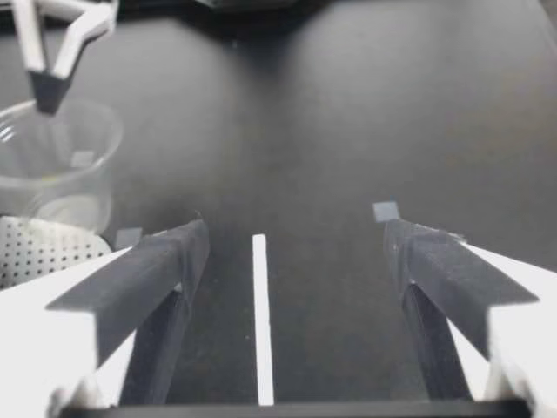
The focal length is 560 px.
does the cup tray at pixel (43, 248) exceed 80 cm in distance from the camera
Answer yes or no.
No.

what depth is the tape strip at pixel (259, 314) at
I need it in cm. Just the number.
39.9

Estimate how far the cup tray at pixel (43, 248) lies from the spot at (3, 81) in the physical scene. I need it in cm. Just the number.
23.8

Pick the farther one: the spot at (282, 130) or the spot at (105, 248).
spot at (282, 130)

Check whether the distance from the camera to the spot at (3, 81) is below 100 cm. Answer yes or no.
Yes.

